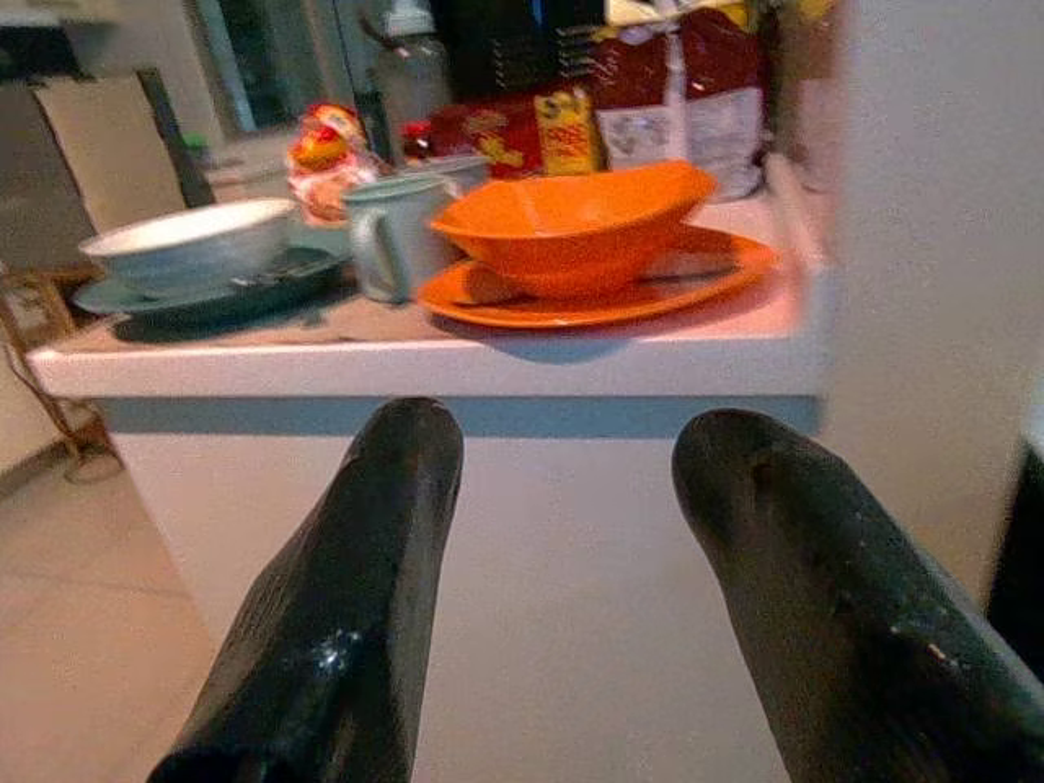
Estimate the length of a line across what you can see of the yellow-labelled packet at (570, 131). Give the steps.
True size ≈ 5.3 cm
Edges: (539, 136), (592, 128)
Size in the image = sqrt((592 - 539)^2 + (136 - 128)^2) = 54 px
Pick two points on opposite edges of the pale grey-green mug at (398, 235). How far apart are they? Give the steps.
True size ≈ 6.4 cm
Edges: (348, 231), (440, 240)
Size in the image = sqrt((440 - 348)^2 + (240 - 231)^2) = 92 px
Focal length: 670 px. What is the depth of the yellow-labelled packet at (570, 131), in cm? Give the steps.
Depth = focal length * true size / size in the image = 670 * 5.3 / 54 = 65.8 cm
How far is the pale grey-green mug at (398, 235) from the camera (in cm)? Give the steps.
Depth = focal length * true size / size in the image = 670 * 6.4 / 92 = 46.6 cm
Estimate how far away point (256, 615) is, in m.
0.06
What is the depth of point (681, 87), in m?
0.59
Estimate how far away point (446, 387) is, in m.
0.39
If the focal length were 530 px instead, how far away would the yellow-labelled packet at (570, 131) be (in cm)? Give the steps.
Depth = focal length * true size / size in the image = 530 * 5.3 / 54 = 52.0 cm
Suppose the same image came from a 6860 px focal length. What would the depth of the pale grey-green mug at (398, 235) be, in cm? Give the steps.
Depth = focal length * true size / size in the image = 6860 * 6.4 / 92 = 477.2 cm
